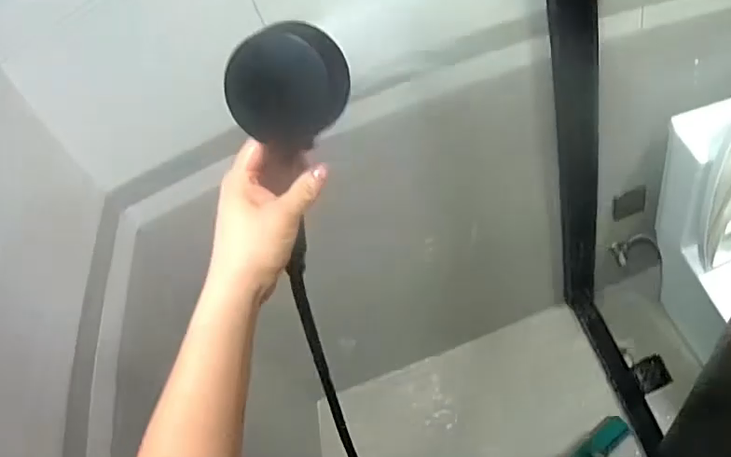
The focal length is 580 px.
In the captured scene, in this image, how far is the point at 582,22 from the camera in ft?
2.749

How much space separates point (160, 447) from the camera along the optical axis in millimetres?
367

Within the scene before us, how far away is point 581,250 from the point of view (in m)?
1.352

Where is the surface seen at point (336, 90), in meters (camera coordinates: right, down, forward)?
(-0.021, -0.093, 0.383)

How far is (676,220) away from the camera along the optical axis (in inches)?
46.23

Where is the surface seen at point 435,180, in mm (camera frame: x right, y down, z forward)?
(134, -93, 1106)

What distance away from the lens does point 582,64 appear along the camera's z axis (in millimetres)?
924

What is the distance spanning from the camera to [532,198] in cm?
119.4

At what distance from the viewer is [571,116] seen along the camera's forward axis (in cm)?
102.3

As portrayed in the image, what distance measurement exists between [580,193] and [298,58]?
965mm

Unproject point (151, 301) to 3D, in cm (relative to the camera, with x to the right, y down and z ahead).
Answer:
(-37.4, 11.8, 94.0)

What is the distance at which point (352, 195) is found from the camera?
1.096m

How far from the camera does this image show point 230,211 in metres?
0.421
